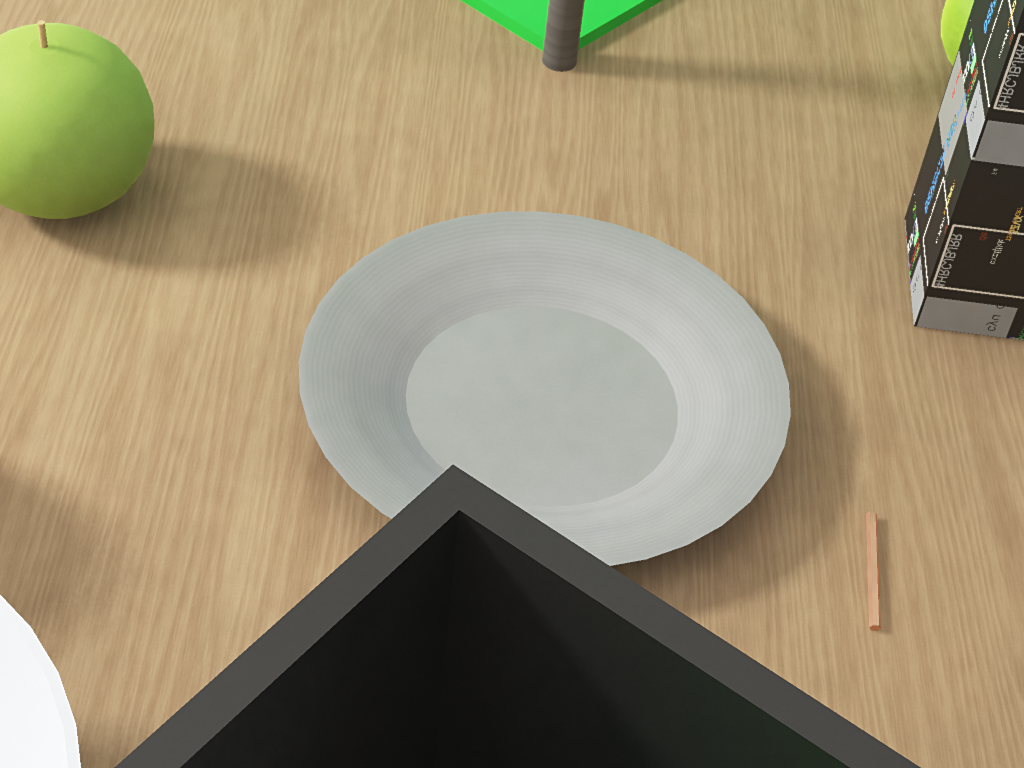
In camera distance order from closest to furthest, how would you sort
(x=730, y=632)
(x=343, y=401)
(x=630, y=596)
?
(x=630, y=596)
(x=730, y=632)
(x=343, y=401)

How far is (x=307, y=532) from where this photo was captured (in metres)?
0.572

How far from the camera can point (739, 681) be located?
340mm

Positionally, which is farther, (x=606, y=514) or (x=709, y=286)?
(x=709, y=286)

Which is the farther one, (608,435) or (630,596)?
(608,435)

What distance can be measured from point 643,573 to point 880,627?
7.7 cm

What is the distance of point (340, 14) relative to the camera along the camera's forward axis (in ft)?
2.528

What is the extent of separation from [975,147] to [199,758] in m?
0.381

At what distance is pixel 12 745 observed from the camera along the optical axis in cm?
46.5

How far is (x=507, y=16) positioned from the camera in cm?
76.9

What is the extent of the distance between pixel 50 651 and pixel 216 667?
50 millimetres

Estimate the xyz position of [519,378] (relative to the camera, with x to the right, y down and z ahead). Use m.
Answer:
(0.003, -0.002, 0.622)

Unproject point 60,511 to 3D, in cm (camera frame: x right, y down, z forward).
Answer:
(-14.5, 4.1, 57.0)

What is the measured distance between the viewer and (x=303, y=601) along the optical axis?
344 mm

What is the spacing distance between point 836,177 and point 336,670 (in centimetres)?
42.7

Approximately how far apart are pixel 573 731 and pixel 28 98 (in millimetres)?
343

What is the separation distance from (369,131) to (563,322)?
132mm

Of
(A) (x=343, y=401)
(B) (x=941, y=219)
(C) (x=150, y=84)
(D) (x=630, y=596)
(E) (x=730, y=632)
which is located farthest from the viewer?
(C) (x=150, y=84)

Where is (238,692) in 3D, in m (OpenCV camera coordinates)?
(-0.051, 0.057, 0.329)

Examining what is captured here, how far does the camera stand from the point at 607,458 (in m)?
0.600

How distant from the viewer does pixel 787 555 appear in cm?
58.2

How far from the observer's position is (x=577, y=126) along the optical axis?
73.0cm
